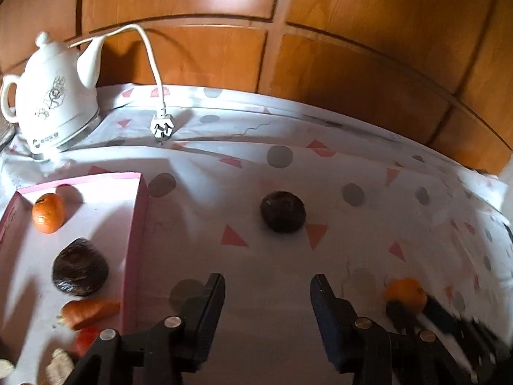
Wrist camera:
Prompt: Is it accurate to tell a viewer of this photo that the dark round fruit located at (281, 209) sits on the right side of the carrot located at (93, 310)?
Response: yes

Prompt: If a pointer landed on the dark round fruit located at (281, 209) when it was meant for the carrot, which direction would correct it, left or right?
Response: left

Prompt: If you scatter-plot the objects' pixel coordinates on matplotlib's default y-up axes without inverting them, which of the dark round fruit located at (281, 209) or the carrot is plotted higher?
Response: the carrot

